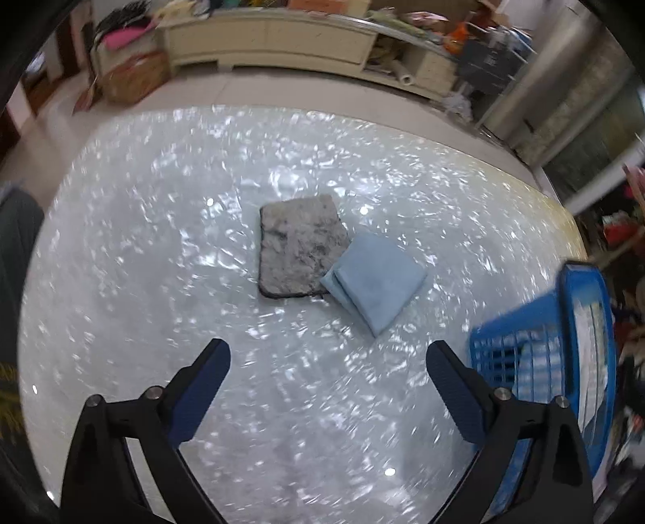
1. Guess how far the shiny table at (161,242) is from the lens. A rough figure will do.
19 centimetres
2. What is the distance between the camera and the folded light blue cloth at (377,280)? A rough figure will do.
21 centimetres
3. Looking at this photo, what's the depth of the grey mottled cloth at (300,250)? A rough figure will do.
20 centimetres
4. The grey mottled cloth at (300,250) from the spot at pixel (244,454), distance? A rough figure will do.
17 centimetres
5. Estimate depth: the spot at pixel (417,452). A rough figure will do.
17 centimetres
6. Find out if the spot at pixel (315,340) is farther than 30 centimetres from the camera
no
